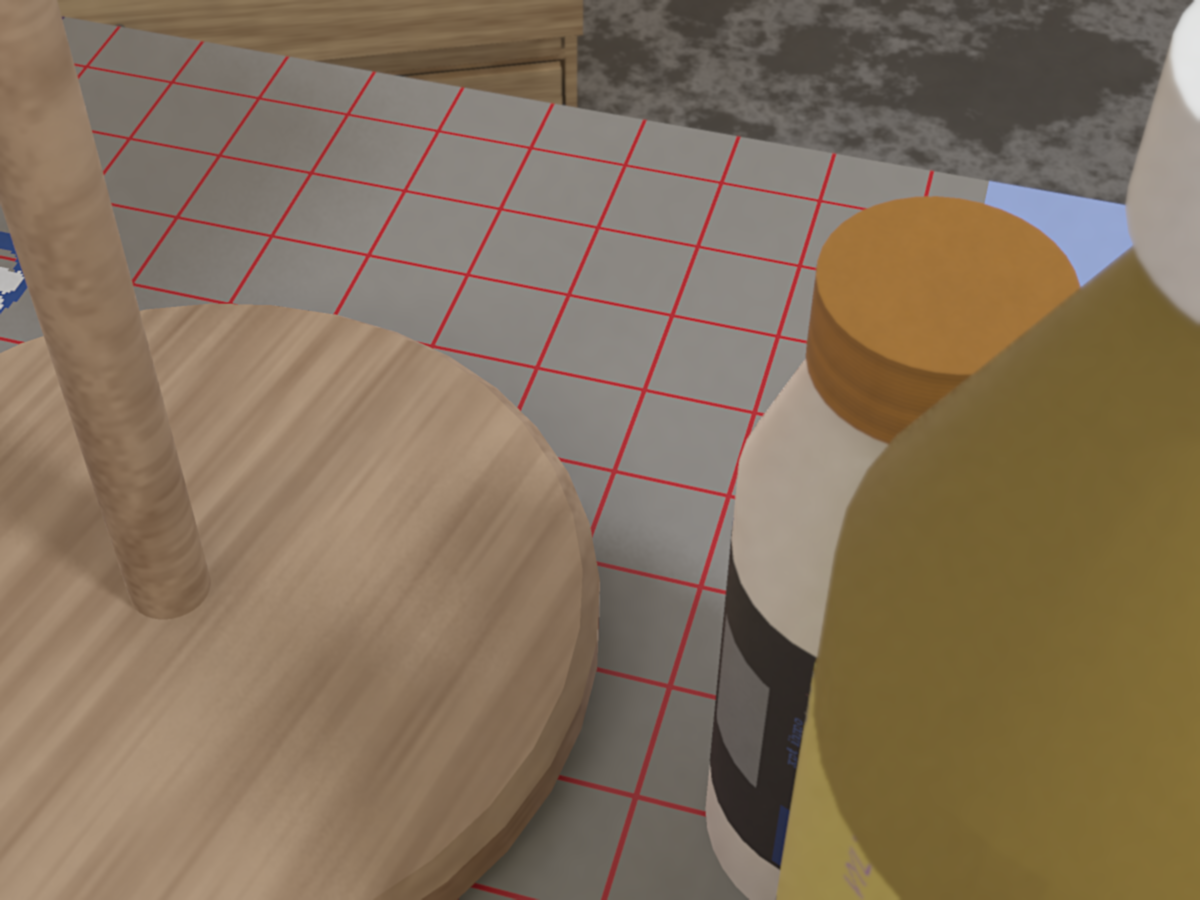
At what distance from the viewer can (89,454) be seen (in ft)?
0.869

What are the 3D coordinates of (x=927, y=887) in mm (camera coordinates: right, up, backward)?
(28, -38, -149)

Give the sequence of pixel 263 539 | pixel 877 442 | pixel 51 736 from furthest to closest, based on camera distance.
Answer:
pixel 263 539 > pixel 51 736 > pixel 877 442

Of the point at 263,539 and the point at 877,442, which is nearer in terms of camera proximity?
the point at 877,442

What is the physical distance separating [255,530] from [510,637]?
5.2 cm

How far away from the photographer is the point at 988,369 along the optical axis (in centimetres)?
14.8

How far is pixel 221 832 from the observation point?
26.7cm

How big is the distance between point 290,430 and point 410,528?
0.111 feet

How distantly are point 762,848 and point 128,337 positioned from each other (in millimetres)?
121

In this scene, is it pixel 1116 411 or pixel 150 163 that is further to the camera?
pixel 150 163

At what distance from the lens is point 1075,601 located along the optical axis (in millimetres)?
129

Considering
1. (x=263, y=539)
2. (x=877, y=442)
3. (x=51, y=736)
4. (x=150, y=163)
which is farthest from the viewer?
(x=150, y=163)

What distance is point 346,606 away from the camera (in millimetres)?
296

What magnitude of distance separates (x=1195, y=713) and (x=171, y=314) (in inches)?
10.13

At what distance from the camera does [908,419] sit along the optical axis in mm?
194

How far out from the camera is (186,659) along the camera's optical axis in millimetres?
289

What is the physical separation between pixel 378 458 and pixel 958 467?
191 millimetres

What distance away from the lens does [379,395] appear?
0.330m

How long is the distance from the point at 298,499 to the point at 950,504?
0.625 feet

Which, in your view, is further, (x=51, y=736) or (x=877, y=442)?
(x=51, y=736)

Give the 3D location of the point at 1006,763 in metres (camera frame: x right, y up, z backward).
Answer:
(0.032, -0.025, -0.135)

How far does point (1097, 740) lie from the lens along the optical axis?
0.428 ft

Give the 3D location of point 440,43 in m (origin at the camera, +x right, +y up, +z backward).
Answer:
(-0.135, 0.343, -1.459)
